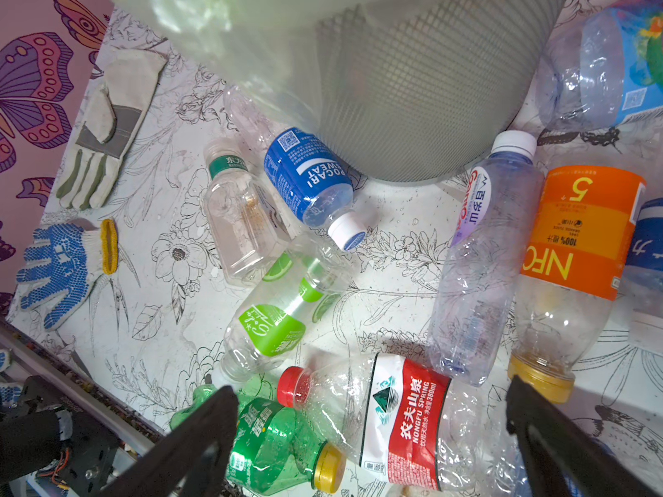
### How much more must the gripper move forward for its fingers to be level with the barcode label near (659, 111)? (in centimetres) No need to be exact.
About 16cm.

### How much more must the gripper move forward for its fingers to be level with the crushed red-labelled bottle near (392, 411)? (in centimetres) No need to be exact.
About 8cm.

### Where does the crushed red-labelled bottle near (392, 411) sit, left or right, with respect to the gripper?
Pretty sure it's right.

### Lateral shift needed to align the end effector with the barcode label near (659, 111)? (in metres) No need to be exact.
Close to 0.21m right.

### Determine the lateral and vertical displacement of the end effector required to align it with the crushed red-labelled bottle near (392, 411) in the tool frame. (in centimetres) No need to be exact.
It's 1cm right and 12cm down in the gripper's frame.

